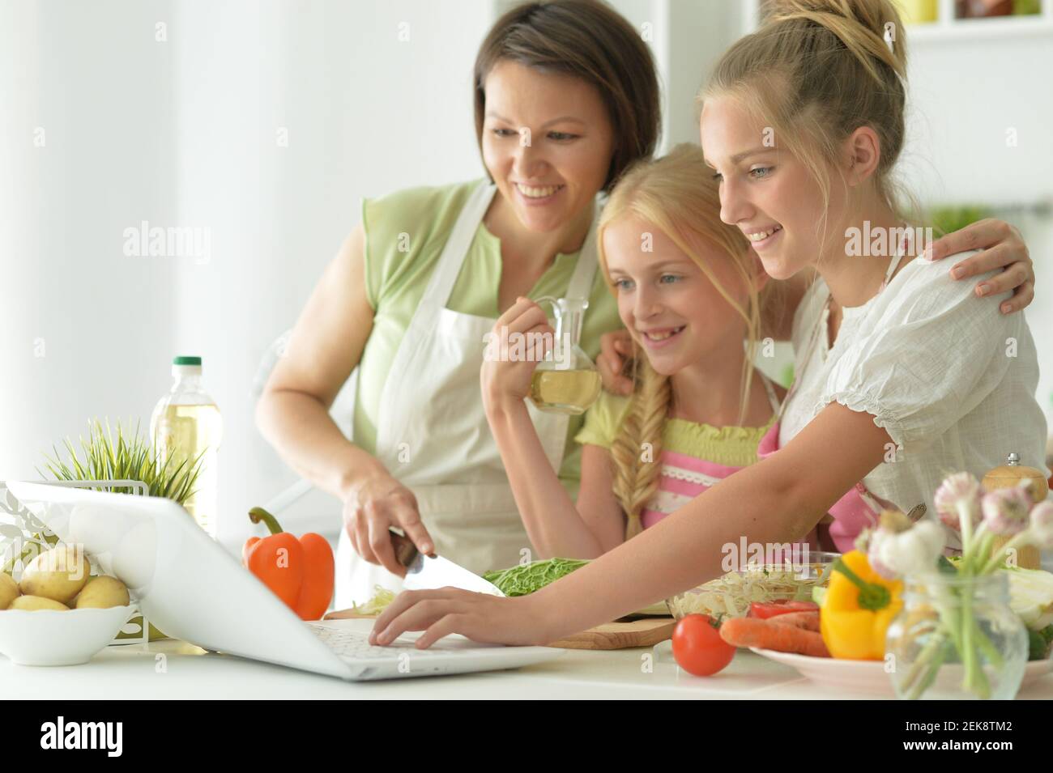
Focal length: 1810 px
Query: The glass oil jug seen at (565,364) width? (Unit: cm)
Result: 7.0 cm
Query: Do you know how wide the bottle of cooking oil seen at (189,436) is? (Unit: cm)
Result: 7.6 cm
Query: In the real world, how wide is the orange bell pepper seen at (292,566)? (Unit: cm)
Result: 8.0 cm
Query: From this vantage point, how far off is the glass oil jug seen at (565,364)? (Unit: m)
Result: 2.216 m
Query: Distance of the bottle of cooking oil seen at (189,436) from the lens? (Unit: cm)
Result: 204.5 cm
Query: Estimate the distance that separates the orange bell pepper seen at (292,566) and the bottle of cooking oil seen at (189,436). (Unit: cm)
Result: 22.7 cm
